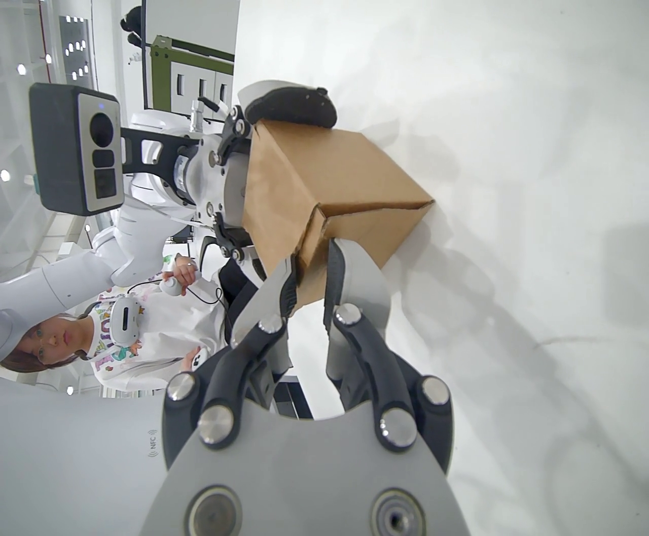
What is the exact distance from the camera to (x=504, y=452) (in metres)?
0.110

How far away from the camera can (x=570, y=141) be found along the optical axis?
83 millimetres

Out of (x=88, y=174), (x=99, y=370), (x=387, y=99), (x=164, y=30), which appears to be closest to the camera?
(x=88, y=174)

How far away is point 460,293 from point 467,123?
0.282 feet

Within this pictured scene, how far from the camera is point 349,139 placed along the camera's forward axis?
0.524ft

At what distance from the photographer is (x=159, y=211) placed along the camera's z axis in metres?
0.305

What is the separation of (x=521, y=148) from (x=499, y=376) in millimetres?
105

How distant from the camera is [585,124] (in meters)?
0.078

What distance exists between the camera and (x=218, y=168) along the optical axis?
0.574 ft

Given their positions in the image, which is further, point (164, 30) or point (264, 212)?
point (164, 30)

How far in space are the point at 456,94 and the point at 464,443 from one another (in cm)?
19.2

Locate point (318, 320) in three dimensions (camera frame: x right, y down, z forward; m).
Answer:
(-0.007, 0.080, 0.279)

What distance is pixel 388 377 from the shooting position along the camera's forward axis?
0.065m

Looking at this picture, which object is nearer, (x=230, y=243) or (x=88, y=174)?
(x=88, y=174)

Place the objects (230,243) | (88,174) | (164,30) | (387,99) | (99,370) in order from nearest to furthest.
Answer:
(88,174) → (387,99) → (230,243) → (99,370) → (164,30)

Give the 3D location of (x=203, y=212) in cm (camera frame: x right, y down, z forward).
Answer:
(-10.2, -3.2, 20.1)

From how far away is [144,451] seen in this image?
0.308m

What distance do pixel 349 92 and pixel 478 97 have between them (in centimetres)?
11.2

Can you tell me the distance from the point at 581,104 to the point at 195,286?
96.4 centimetres

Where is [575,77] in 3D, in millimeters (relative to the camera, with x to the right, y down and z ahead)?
(91, -63, 79)

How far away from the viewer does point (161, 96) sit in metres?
0.683

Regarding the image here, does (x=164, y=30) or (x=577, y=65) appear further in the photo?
(x=164, y=30)

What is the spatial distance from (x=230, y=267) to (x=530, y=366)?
0.889m
